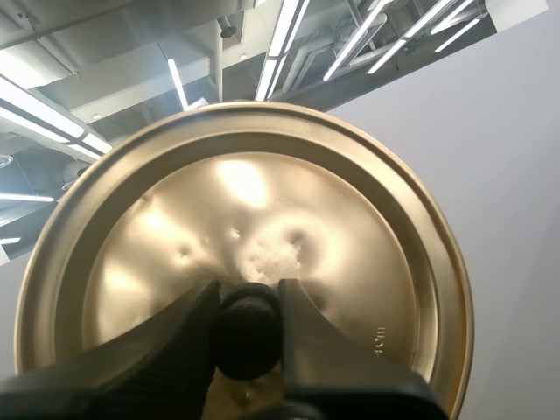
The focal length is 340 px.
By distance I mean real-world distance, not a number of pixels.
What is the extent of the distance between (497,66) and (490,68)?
0.51 inches

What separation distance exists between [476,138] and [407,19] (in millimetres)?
4261

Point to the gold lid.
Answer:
(262, 192)

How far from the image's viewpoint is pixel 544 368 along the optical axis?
0.54 metres

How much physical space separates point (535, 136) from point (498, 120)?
70mm

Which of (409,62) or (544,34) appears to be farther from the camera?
(409,62)

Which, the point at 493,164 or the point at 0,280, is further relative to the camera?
the point at 493,164

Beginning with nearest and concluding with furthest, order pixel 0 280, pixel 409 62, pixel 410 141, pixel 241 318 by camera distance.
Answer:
pixel 241 318
pixel 0 280
pixel 410 141
pixel 409 62

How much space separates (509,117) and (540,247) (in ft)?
0.69

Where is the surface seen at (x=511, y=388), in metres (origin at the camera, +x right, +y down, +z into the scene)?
(0.351, 0.281, 0.525)

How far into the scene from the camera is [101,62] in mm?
2592

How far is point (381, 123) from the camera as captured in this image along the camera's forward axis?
0.48m

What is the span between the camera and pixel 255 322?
4.58 inches

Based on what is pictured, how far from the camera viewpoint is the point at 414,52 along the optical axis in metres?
4.94

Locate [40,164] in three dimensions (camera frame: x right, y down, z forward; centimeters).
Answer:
(-245.4, -44.3, 336.6)

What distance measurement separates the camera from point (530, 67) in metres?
0.53

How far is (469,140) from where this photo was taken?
0.51m

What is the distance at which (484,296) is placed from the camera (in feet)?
1.69
